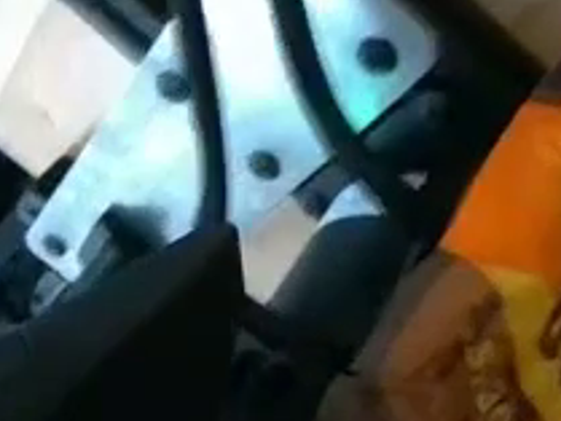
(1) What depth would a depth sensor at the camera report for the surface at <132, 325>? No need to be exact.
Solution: 81 mm
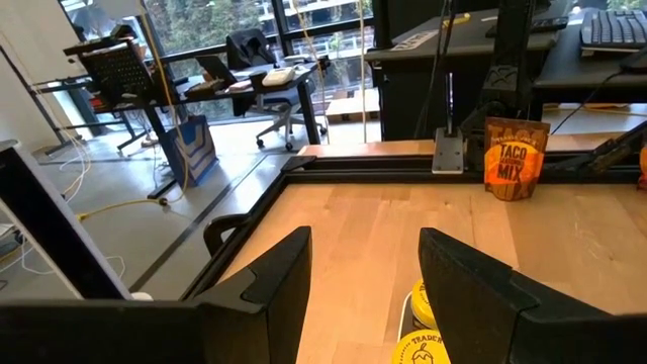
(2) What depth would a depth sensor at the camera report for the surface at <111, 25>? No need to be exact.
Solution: 3299 mm
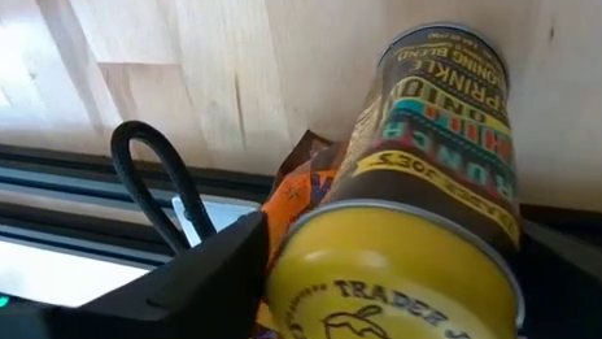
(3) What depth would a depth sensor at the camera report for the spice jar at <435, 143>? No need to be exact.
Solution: 91 mm
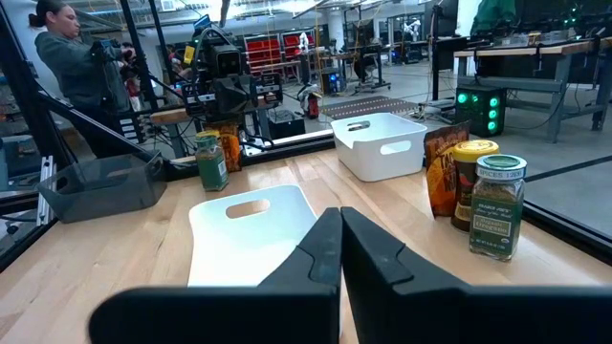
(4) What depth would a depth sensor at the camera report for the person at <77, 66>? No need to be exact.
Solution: 1789 mm
